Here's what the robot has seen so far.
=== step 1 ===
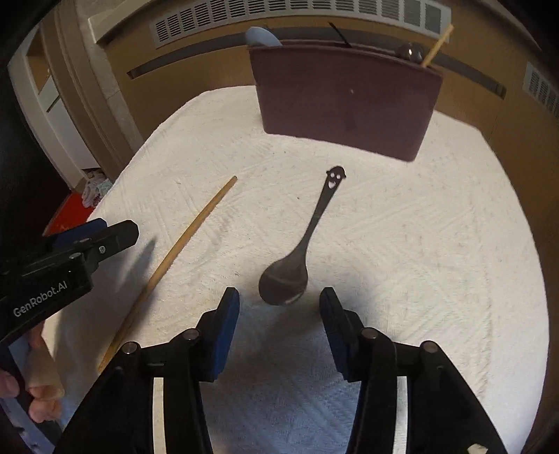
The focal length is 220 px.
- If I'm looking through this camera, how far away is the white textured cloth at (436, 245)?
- About 5.3 inches
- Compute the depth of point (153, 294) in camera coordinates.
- About 5.3 inches
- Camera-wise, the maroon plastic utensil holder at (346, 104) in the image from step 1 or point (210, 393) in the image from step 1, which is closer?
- Point (210, 393) in the image from step 1
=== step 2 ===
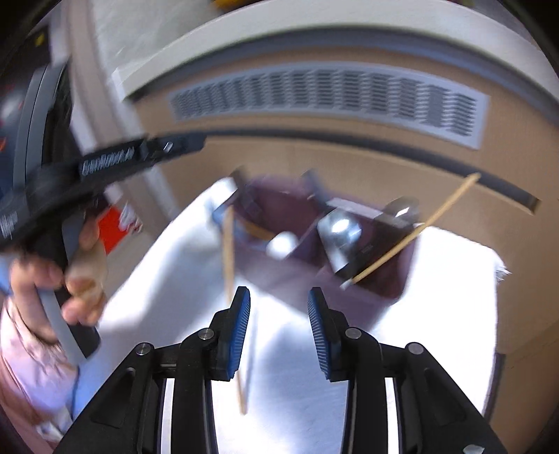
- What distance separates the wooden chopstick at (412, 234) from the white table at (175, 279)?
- About 11.5 inches
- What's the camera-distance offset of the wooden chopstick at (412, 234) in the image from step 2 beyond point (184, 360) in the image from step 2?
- About 3.3 inches
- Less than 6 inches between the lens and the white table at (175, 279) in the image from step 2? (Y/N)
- N
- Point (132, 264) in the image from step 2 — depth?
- About 41.6 inches
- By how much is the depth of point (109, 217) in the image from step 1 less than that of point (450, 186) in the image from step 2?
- 2.1 inches
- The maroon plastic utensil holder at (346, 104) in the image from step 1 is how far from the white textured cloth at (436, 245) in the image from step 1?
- About 5.7 inches
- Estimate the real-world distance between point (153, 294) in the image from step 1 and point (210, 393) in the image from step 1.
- About 3.2 inches
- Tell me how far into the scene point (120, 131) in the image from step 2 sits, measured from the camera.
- About 17.7 inches
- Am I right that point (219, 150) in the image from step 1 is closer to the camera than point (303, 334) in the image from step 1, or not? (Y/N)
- N
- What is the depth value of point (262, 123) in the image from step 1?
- About 8.9 inches
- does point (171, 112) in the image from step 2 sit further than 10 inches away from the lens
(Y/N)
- Y
